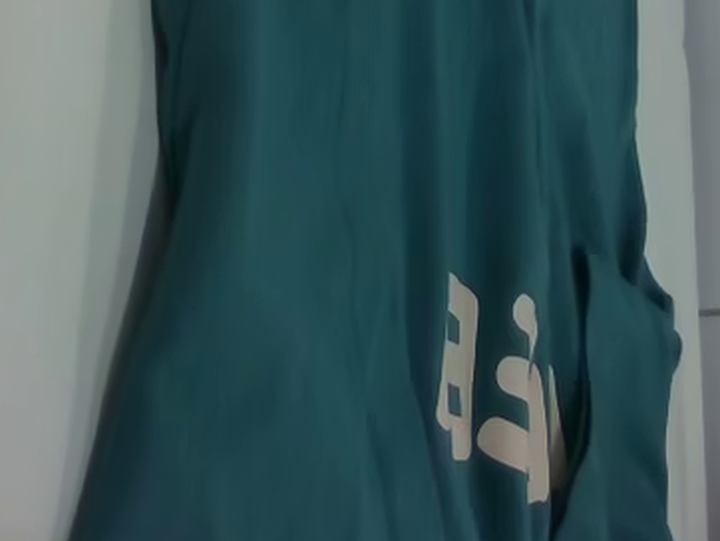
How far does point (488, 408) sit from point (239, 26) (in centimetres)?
19.1

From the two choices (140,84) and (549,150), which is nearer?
(140,84)

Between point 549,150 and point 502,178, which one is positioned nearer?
point 502,178

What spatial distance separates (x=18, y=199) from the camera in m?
0.178

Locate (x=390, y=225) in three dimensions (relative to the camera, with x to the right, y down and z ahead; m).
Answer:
(0.008, -0.012, 0.314)

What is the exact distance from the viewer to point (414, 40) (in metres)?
0.341

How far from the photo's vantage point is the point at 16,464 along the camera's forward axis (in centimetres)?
17.4

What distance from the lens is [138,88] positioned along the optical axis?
211mm

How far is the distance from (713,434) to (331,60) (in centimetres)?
74.7

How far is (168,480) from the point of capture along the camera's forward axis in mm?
196

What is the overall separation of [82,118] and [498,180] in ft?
0.710

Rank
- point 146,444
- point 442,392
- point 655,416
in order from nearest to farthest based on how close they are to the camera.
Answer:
point 146,444 → point 442,392 → point 655,416

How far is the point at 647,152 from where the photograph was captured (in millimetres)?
737

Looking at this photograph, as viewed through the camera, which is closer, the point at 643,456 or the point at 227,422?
the point at 227,422

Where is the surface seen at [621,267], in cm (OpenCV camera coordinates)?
(12.2, -0.2, 58.2)

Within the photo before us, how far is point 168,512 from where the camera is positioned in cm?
19.5

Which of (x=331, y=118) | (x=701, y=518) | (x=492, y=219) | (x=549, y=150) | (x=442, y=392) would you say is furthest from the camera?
(x=701, y=518)

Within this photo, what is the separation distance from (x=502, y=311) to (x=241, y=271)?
18.7 centimetres

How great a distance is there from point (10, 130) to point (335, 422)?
0.107m

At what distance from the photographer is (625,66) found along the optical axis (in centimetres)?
65.1

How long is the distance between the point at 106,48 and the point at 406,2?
15.0 centimetres

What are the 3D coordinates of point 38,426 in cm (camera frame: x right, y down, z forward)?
(-4.8, 2.3, 17.9)

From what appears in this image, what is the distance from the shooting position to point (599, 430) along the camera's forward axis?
0.483m
